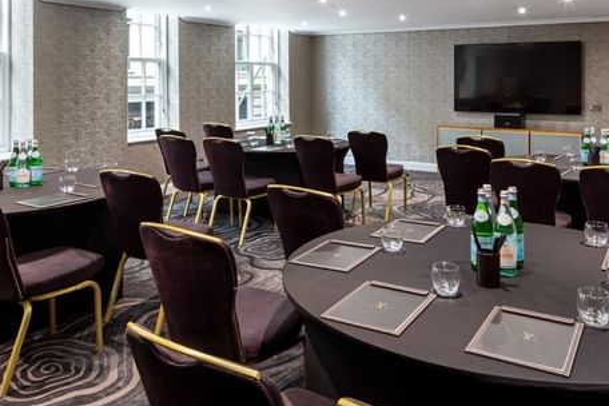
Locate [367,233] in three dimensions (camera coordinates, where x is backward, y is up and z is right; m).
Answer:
(-2.68, -0.13, 0.27)

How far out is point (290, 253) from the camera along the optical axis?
120 inches

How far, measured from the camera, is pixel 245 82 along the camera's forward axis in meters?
10.7

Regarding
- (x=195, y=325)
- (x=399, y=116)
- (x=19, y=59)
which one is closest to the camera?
(x=195, y=325)

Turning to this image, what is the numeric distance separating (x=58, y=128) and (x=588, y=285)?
21.2 ft

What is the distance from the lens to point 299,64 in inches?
455

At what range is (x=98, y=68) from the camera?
7572 millimetres

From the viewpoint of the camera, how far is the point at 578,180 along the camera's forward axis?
394 cm

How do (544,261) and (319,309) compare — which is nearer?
(319,309)

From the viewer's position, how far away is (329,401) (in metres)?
1.87

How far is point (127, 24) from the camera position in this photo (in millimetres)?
7908

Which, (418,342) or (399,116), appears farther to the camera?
(399,116)

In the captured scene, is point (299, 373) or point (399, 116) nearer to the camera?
point (299, 373)

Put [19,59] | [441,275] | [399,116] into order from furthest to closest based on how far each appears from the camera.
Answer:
1. [399,116]
2. [19,59]
3. [441,275]

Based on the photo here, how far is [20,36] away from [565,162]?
5647 mm

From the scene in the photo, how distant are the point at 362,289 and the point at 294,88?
9785 millimetres

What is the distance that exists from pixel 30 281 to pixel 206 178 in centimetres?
327

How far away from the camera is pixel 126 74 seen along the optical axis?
7936 millimetres

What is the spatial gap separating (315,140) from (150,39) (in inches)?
164

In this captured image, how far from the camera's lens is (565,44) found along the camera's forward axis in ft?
30.8

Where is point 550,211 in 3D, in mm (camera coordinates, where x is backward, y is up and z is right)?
(-4023, -57, 1594)

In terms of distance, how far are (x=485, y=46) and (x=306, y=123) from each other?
11.6 feet

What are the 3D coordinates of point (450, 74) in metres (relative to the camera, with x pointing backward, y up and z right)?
(-10.54, 2.16, 2.46)
